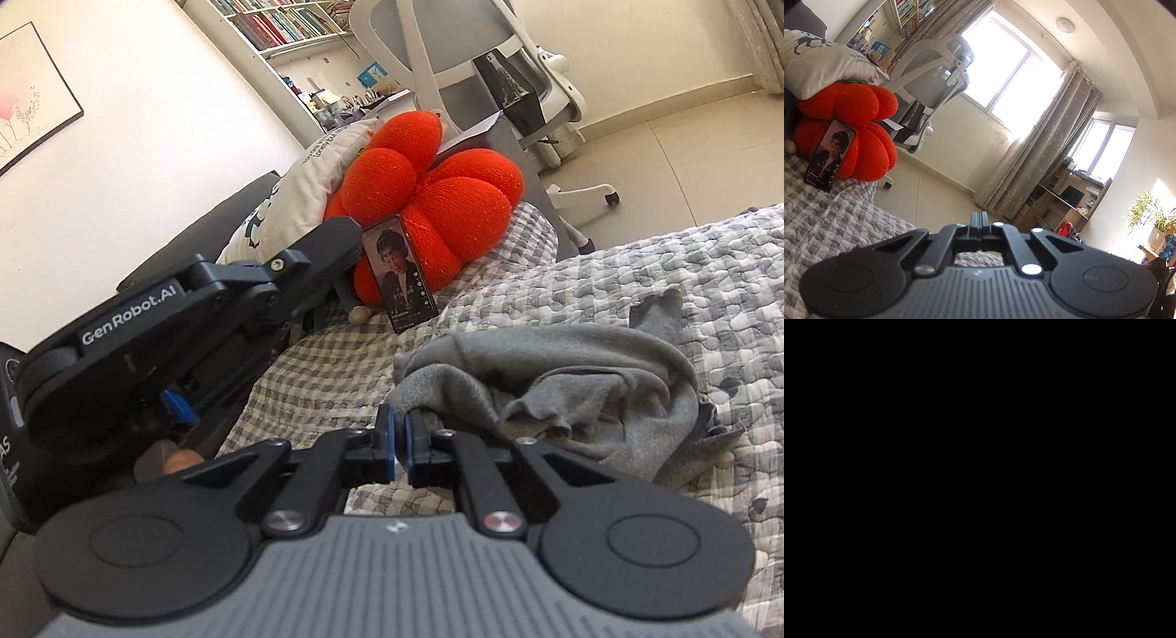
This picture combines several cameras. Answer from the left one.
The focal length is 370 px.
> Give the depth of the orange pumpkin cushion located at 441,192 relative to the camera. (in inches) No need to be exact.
21 in
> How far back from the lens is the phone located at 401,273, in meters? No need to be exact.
0.52 m
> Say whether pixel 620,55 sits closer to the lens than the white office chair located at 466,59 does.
Nope
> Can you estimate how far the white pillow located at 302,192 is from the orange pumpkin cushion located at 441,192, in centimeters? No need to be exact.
25 cm
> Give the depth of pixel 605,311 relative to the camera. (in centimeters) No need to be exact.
30 cm
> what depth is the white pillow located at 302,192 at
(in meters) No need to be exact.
0.61 m
